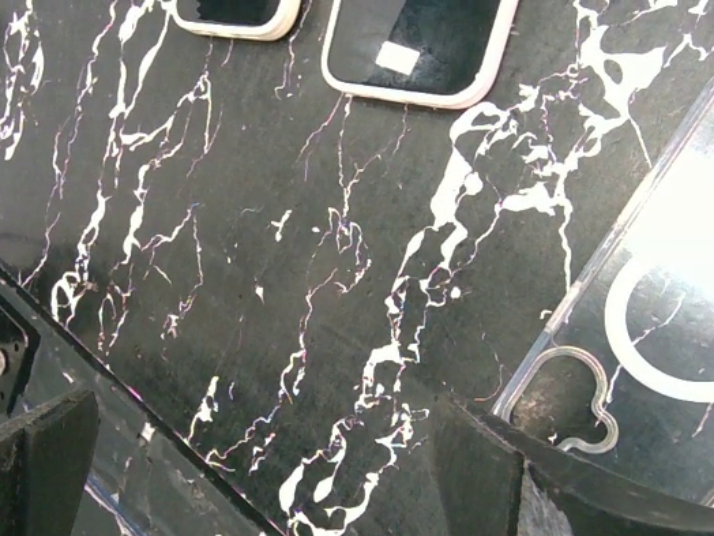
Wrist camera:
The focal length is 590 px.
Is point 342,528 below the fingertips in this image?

yes

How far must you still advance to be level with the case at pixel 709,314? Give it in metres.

0.044 metres

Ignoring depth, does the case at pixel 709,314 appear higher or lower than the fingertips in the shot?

higher

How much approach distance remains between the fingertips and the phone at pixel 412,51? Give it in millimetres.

151 millimetres

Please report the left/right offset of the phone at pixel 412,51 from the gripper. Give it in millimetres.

right: 58 millimetres

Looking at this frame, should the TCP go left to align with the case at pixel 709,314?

no

